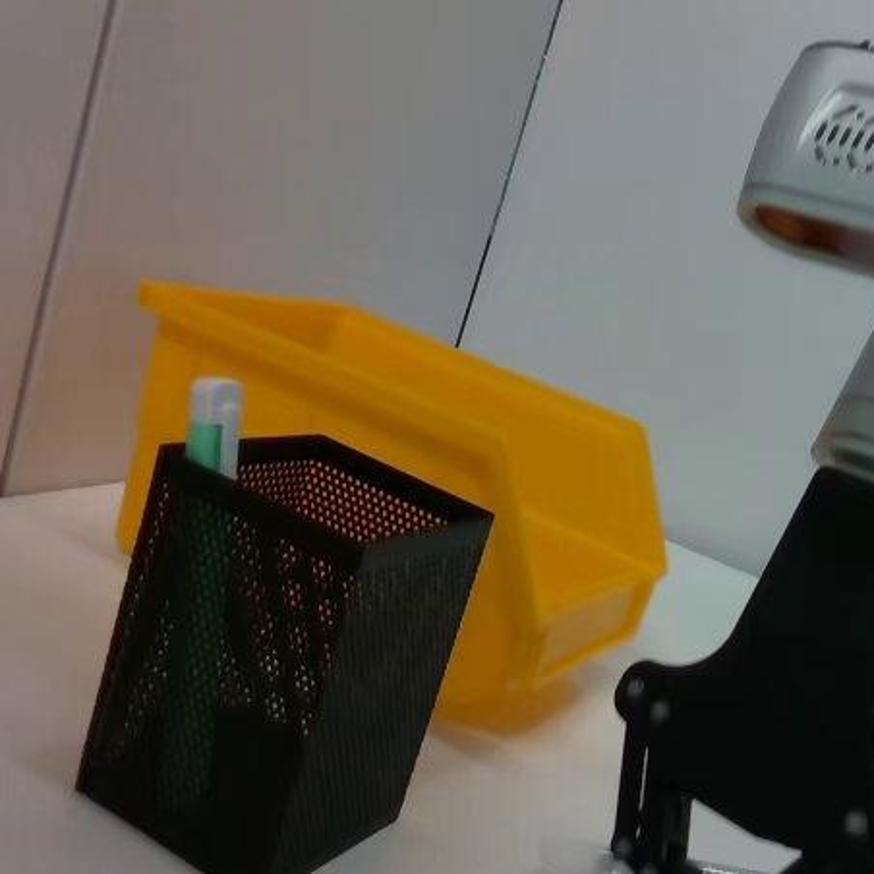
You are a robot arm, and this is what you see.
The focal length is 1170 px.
Which image half, right or left, should the arm drop a lid in so it is on the other side from the part of the pen holder at pixel 298,590? Answer in JSON.

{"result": "right"}

Say the pen holder at pixel 298,590 is blown leftward. Does it drift toward the middle or the edge of the image? Answer in JSON.

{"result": "the edge"}

